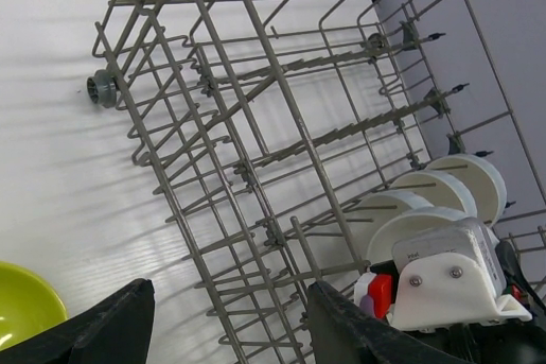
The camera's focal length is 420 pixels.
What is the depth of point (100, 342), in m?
0.093
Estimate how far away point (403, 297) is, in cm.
20.8
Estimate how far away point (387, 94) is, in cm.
63.5
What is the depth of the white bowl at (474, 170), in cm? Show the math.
Real size: about 9.6 cm
Edge pixels: (450, 156), (504, 209)
Size in pixels = sqrt((504 - 450)^2 + (209 - 156)^2) = 76 px
Depth = focal length * real size / size in pixels = 420 * 9.6 / 76 = 53.1 cm
